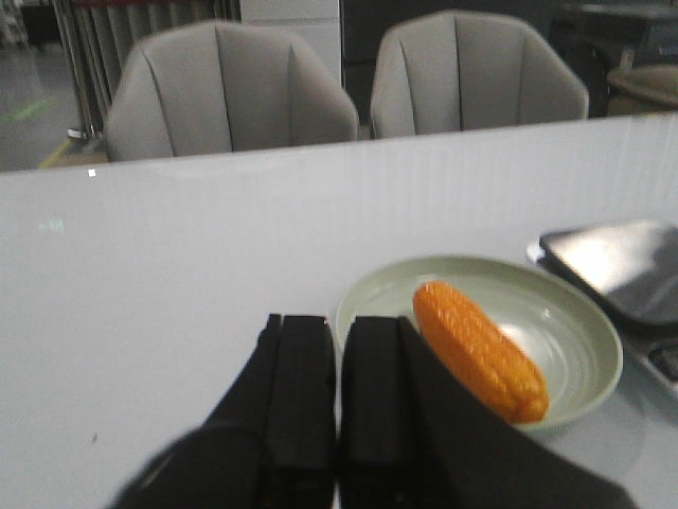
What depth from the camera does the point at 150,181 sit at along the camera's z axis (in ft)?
2.436

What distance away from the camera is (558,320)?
1.299 ft

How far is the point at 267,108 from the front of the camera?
109.9 centimetres

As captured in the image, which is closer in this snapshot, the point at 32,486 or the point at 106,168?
the point at 32,486

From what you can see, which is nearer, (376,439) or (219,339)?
(376,439)

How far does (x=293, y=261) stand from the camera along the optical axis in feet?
1.725

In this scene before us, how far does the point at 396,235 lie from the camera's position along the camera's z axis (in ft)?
1.869

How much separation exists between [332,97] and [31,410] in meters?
0.831

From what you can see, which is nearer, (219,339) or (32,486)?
(32,486)

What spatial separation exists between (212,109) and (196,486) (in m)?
1.096

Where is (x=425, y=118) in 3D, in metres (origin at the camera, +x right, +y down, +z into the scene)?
(0.195, -0.256, 1.184)

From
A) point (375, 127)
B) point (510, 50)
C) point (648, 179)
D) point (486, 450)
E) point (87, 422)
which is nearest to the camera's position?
point (486, 450)

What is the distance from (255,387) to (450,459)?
3.4 centimetres

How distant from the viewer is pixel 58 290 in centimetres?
49.1

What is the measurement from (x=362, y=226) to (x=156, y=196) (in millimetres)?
292

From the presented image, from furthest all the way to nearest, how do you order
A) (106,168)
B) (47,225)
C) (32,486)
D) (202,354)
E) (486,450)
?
(106,168) → (47,225) → (202,354) → (32,486) → (486,450)

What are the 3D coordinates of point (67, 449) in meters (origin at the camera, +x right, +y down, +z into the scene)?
(-0.168, 0.135, 0.324)

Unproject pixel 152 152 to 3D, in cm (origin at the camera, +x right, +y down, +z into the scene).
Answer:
(-36.2, -15.2, 100.7)

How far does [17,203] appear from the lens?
0.681 metres

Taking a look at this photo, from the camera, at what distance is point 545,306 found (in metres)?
0.411

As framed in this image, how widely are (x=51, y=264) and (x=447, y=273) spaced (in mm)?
398

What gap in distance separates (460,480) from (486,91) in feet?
4.046

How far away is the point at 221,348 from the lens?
40.6 centimetres
